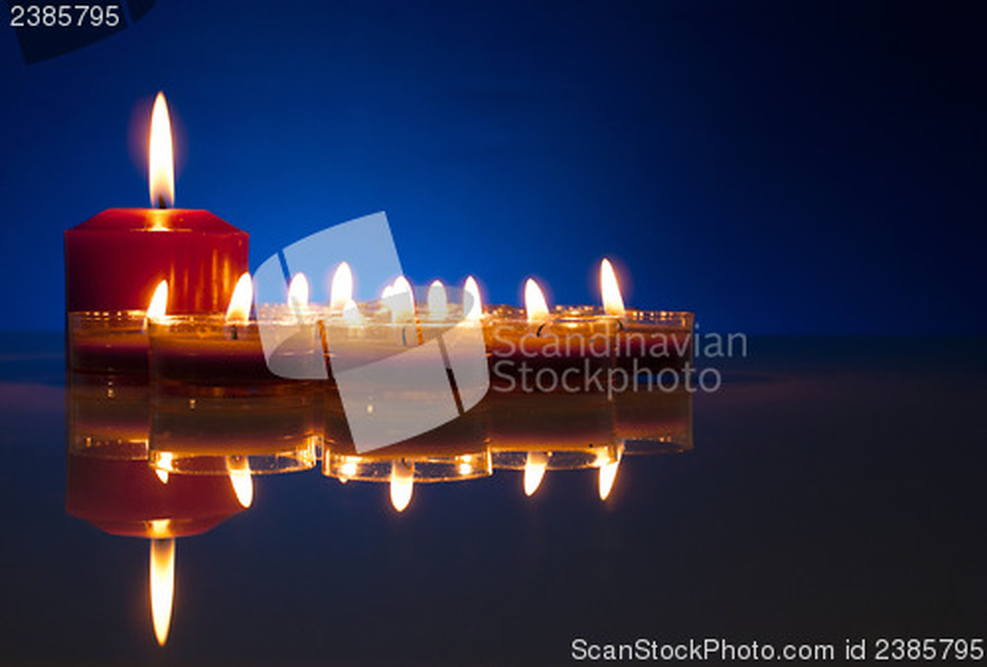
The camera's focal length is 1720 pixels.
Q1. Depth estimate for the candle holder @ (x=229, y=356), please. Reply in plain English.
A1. It's 39.3 centimetres away.

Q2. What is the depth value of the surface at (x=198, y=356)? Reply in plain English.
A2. Depth: 39.2 centimetres.

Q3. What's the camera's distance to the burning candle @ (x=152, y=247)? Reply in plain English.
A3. Around 47.0 centimetres.

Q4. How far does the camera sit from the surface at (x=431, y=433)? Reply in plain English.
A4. Roughly 34.7 centimetres.

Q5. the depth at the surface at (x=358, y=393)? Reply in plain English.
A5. I'd say 36.0 centimetres.

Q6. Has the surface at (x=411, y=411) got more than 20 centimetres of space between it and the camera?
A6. yes

